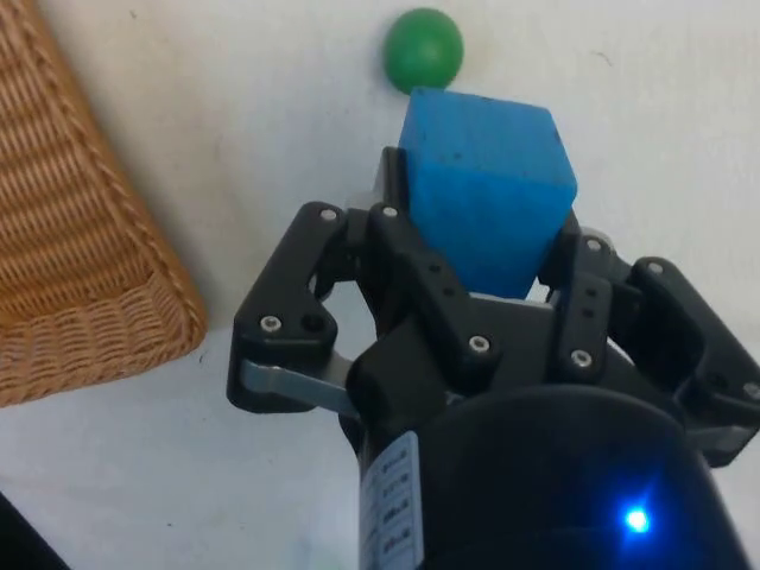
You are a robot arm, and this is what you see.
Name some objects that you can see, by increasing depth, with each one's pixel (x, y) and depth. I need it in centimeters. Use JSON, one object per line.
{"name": "green ball", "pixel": [424, 48], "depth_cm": 36.2}
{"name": "brown wicker basket", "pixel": [92, 292], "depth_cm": 48.1}

